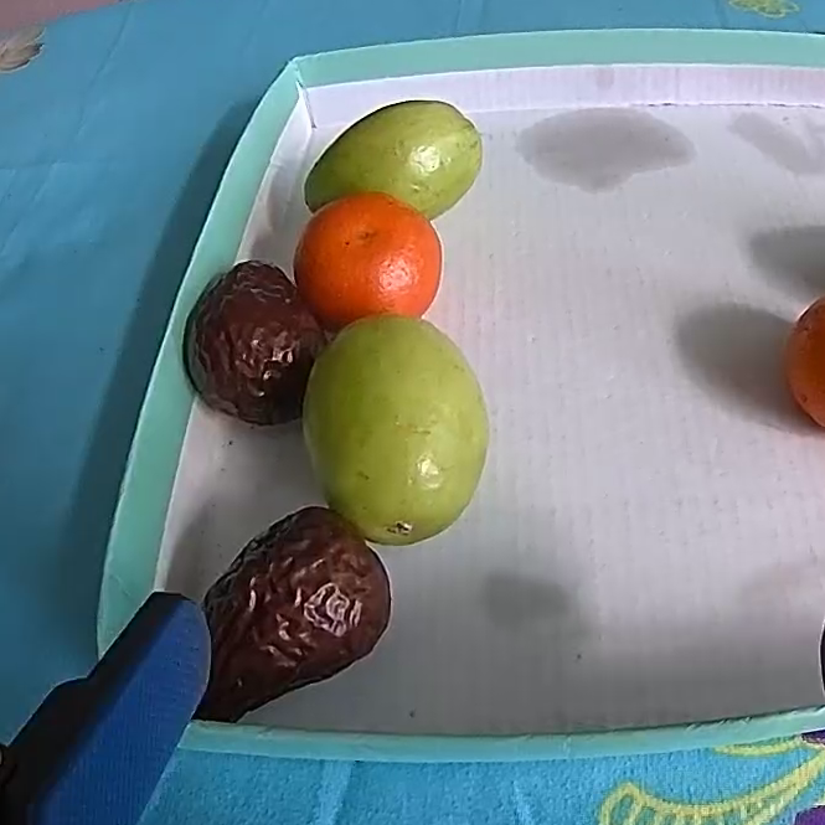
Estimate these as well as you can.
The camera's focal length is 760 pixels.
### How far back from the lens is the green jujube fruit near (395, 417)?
0.145 m.

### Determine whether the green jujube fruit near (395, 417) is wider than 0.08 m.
no

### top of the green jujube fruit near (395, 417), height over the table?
Its top is 0.036 m up.

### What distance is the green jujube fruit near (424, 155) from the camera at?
It's about 0.204 m away.

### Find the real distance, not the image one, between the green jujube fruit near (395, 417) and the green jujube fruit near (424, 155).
About 0.092 m apart.

